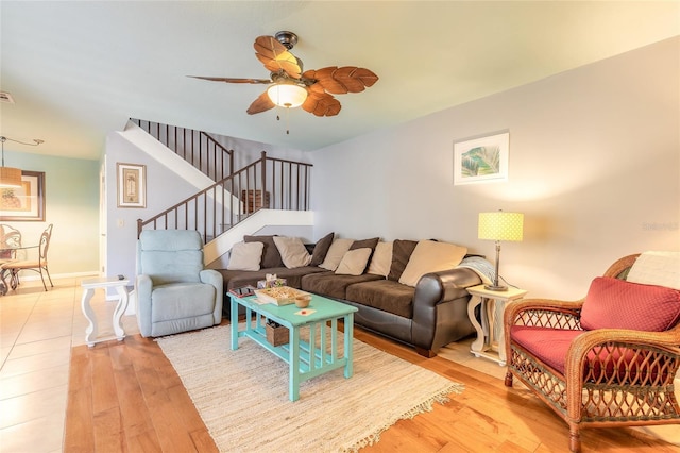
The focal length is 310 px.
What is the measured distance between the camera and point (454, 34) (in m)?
2.08

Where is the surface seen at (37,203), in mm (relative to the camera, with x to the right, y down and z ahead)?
(-5724, -433, 5840)

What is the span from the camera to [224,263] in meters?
4.79

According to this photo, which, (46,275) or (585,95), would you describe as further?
(46,275)

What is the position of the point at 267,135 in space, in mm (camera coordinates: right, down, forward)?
(-1093, -1365, 4633)

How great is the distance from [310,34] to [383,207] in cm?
259

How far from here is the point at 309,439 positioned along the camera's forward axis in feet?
5.35

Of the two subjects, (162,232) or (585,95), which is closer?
(585,95)

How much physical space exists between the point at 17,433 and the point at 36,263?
455 cm

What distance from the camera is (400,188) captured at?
4.07 m

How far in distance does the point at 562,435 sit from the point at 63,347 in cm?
392

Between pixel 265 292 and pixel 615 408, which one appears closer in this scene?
pixel 615 408

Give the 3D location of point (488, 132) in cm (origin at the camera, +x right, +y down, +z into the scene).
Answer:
(152, -97, 317)

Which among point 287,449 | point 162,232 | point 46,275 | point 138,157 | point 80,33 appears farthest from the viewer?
point 46,275

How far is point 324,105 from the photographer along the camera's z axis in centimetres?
243

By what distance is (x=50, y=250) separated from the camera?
6004mm

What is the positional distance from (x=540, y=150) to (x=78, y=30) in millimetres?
3713

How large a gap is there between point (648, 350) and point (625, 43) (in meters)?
2.08

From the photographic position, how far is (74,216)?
6.24m

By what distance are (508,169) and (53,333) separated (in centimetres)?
486

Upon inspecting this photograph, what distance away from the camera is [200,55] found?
236 cm

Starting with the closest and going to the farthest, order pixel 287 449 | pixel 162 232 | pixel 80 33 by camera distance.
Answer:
pixel 287 449 < pixel 80 33 < pixel 162 232

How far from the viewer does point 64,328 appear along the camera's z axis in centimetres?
330
